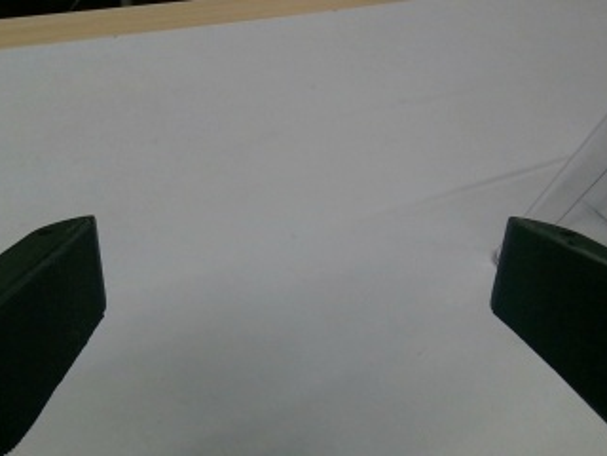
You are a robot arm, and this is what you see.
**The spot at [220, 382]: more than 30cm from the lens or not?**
no

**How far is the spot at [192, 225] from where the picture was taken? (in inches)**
8.1in

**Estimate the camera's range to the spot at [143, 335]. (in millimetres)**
165mm

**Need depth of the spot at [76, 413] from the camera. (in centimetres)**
14.3cm

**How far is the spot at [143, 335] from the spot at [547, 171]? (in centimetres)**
25.8cm

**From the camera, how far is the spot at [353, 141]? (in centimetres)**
26.5cm

